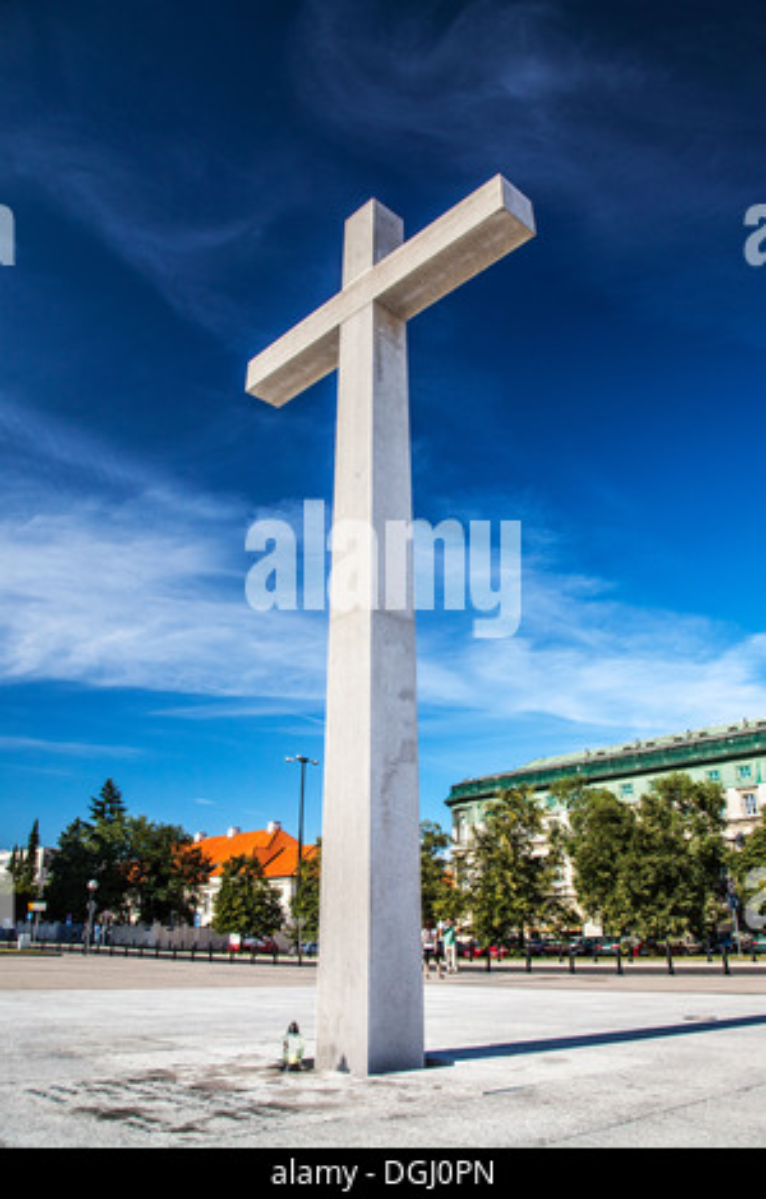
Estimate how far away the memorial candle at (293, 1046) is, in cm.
653.1
